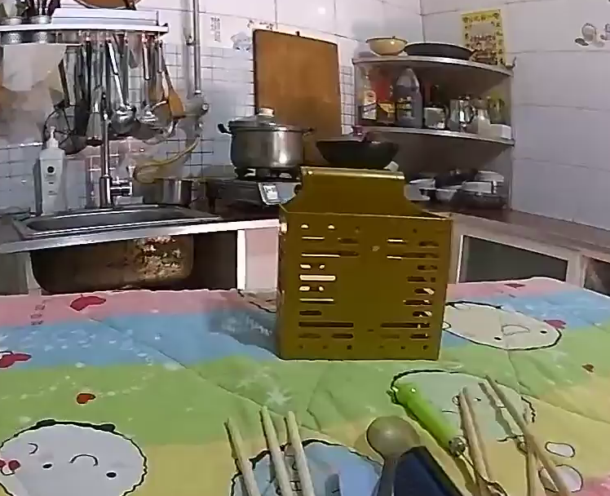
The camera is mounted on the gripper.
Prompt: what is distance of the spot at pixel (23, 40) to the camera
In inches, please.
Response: Around 52 inches.

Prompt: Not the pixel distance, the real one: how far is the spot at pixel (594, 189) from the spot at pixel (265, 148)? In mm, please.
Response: Around 1423 millimetres.

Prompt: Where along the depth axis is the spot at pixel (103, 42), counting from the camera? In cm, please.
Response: Around 150 centimetres.

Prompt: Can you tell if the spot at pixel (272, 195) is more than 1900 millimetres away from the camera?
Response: No.

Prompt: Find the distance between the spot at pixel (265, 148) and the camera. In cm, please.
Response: Around 157 centimetres.

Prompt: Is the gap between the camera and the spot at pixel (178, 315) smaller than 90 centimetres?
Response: Yes.

